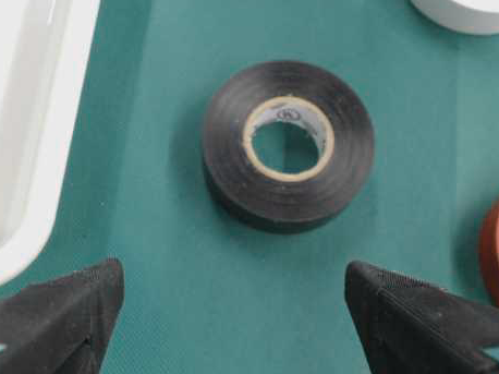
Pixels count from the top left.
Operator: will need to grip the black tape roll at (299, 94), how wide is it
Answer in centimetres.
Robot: 6.9 centimetres
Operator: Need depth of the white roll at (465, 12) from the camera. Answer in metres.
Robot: 0.303 metres
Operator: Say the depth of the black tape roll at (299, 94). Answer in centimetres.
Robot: 28.4 centimetres
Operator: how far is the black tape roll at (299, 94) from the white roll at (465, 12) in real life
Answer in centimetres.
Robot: 8.7 centimetres
